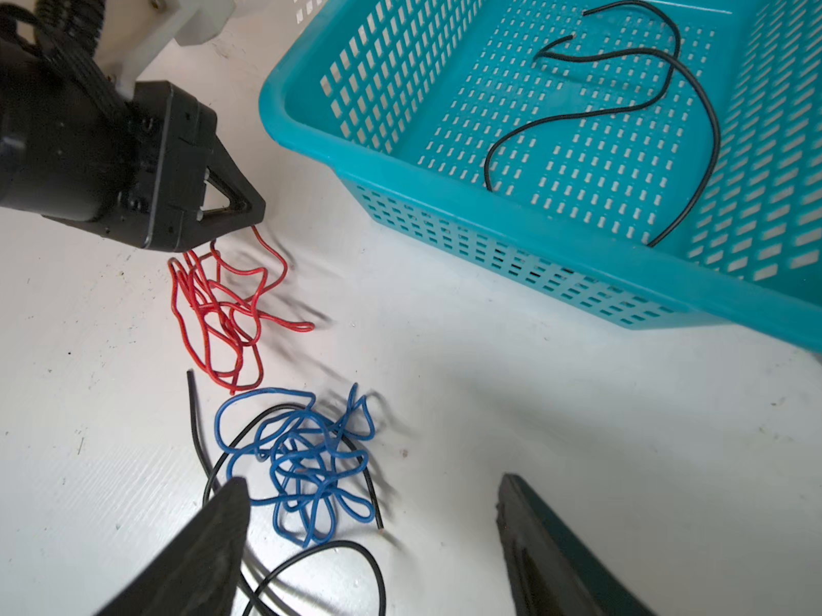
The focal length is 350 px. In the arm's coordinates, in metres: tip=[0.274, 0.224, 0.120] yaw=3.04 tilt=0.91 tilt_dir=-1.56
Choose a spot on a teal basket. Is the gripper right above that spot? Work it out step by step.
Teal basket: pixel (404, 82)
Going straight down, the gripper lands at: (398, 486)
Offset right in the image ≈ 0.013 m
Offset up in the image ≈ 0.250 m
Image right, in the arm's axes = (cos(yaw), sin(yaw)) = (cos(3.04), sin(3.04)) = (-0.995, 0.101)
Image up, in the arm's axes = (-sin(yaw), cos(yaw)) = (-0.101, -0.995)
Move = offset right × image right + offset up × image up = 0.013 × (-0.995, 0.101) + 0.250 × (-0.101, -0.995) = (-0.038, -0.247) m
Target = tip + move = (0.274, 0.224) + (-0.038, -0.247) = (0.236, -0.023) m
Length of the move = √((-0.038)² + (-0.247)²) = 0.250 m
Lined up (within 0.02 m)? 0.250 ≥ 0.02, so no
